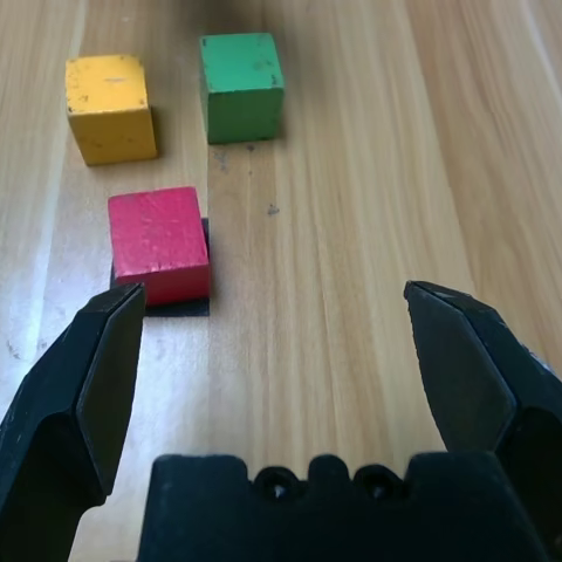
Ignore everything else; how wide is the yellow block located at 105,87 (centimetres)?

4cm

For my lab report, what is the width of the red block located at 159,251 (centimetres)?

4cm

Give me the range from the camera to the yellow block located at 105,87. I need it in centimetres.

23cm

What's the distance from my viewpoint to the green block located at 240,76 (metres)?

0.23m

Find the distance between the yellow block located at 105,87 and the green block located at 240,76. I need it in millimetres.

68mm

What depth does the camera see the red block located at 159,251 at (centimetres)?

19cm

